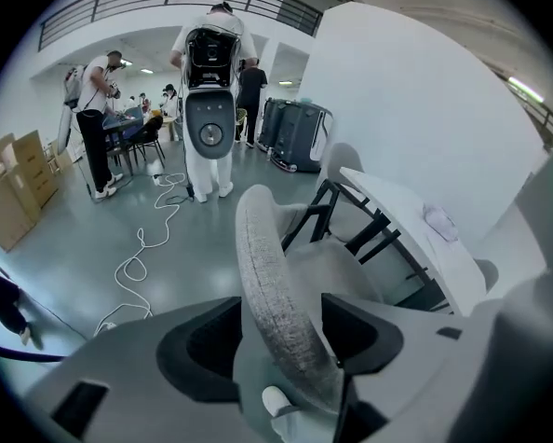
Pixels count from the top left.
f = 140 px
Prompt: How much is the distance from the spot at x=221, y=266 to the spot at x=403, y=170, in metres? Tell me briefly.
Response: distance from the spot at x=221, y=266 to the spot at x=403, y=170 is roughly 1.988 m

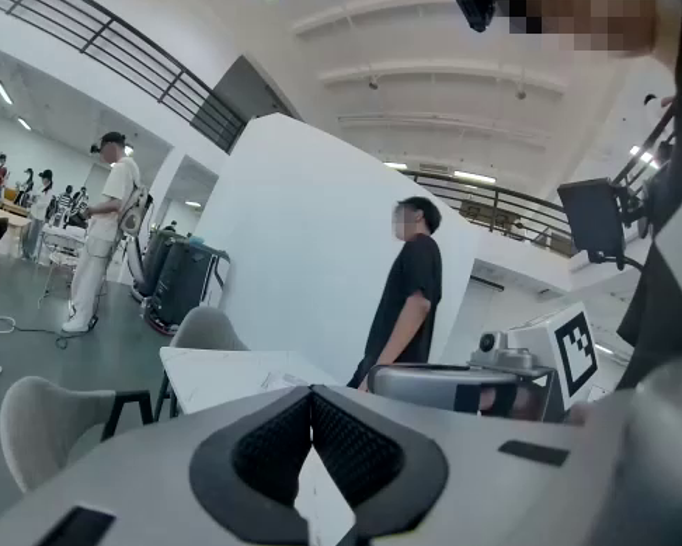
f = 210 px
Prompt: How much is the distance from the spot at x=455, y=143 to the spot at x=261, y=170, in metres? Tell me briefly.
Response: distance from the spot at x=455, y=143 to the spot at x=261, y=170 is roughly 4.590 m

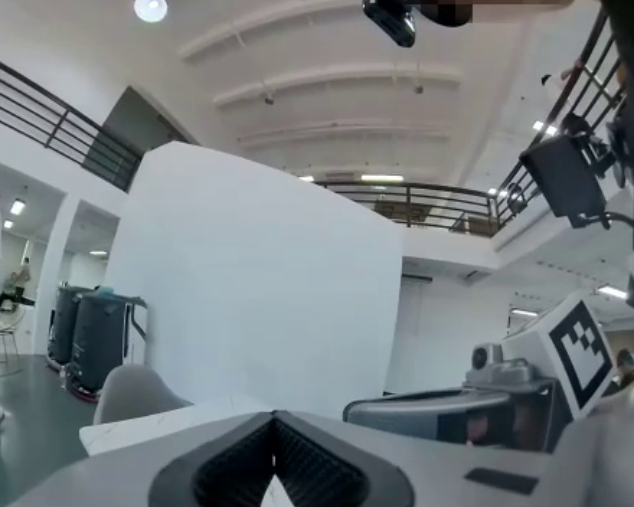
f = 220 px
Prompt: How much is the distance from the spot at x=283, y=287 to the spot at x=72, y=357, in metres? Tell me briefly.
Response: distance from the spot at x=283, y=287 to the spot at x=72, y=357 is roughly 2.191 m

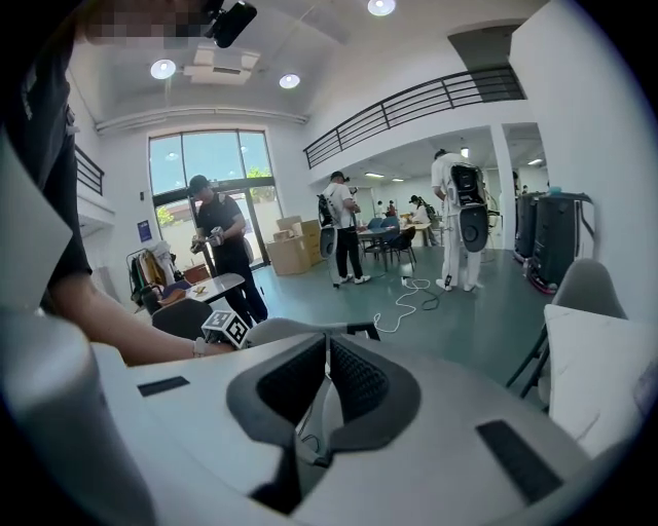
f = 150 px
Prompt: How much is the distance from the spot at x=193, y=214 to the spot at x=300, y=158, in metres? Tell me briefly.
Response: distance from the spot at x=193, y=214 to the spot at x=300, y=158 is roughly 3.759 m

